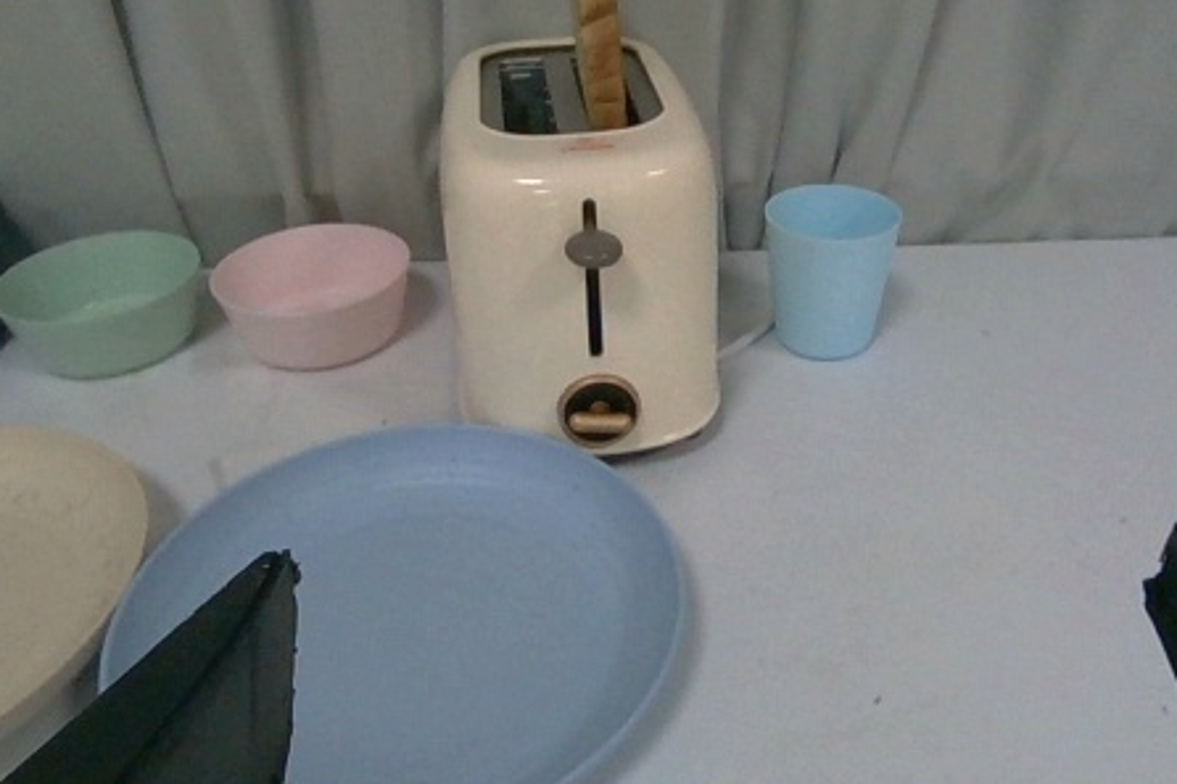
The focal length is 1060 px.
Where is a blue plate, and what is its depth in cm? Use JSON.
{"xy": [494, 584], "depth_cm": 45.8}
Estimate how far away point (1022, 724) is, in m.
0.40
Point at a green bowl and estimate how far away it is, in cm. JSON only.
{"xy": [88, 281], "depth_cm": 67.2}
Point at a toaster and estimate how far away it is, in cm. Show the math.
Location: (581, 230)
Edge pixels: (447, 248), (716, 245)
Size in pixels = sqrt((716 - 447)^2 + (248 - 245)^2) = 269 px
True size ≈ 12.6 cm
Depth = focal length * true size / size in pixels = 1060 * 12.6 / 269 = 49.7 cm
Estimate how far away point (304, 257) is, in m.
0.68
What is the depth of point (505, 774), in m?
0.38
